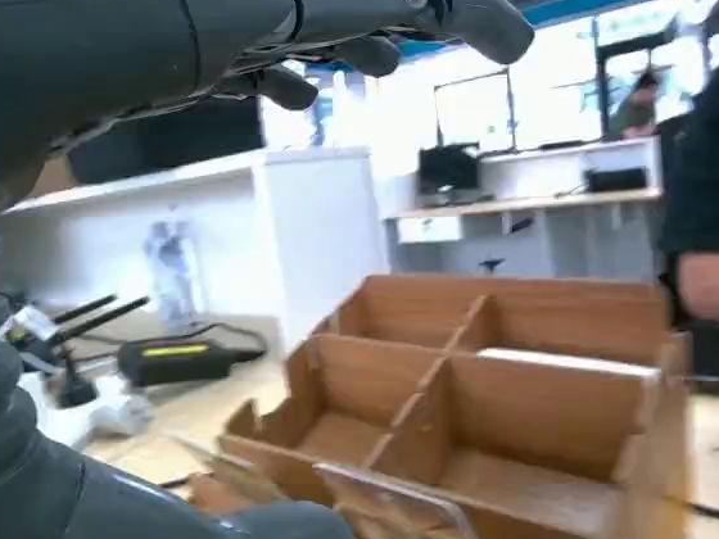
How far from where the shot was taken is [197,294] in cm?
101.0

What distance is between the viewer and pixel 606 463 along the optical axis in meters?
0.231

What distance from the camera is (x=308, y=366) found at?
343 millimetres

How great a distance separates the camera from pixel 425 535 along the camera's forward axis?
16.6cm

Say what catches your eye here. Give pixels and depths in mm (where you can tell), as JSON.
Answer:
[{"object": "card", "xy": [398, 507], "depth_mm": 163}, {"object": "box", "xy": [506, 398]}]

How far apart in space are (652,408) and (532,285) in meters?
0.097

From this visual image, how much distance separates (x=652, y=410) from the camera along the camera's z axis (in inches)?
8.04

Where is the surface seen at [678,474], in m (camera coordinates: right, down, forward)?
(0.146, 0.094, 0.242)

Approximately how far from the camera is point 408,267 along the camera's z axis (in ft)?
10.081

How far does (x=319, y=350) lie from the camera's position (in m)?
0.342

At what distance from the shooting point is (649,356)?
25.6cm

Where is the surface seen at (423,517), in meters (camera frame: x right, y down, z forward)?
(0.019, 0.072, 0.159)
